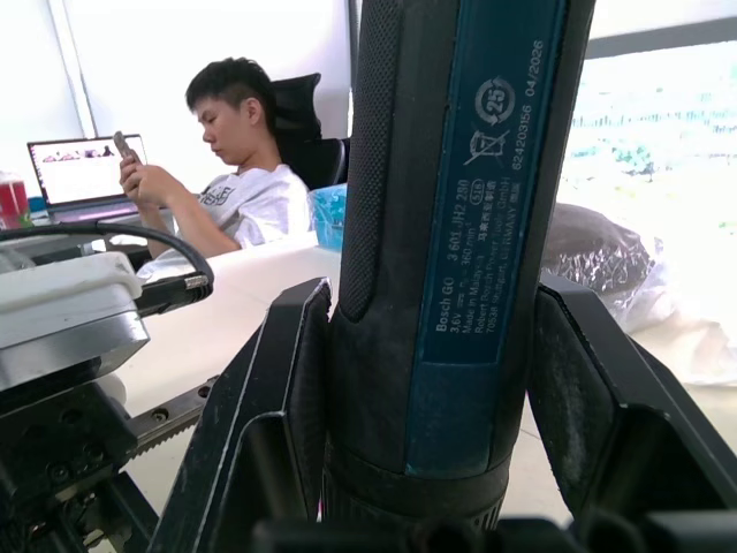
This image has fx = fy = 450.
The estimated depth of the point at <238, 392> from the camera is 6.2 cm.
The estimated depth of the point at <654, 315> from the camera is 39.5 cm.
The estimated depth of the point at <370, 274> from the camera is 7.0 cm.
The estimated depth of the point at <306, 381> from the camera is 6.8 cm.
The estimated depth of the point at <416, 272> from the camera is 6.7 cm.
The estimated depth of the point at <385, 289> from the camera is 6.9 cm.
